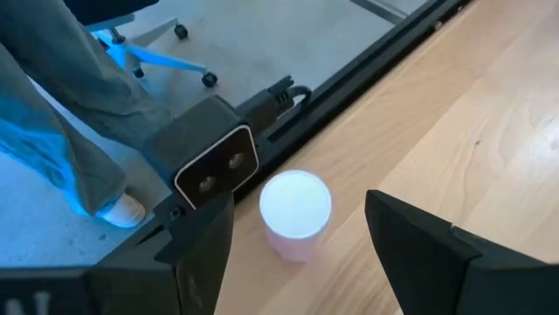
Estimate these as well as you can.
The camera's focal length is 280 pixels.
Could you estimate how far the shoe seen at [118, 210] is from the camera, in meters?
The depth is 0.959 m.
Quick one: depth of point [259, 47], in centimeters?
Estimated at 142.7 cm.
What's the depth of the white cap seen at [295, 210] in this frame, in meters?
Close to 0.102 m.
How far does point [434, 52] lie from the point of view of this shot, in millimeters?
Close to 226 mm.
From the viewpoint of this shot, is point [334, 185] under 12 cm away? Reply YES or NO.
NO
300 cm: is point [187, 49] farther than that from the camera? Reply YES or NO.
NO
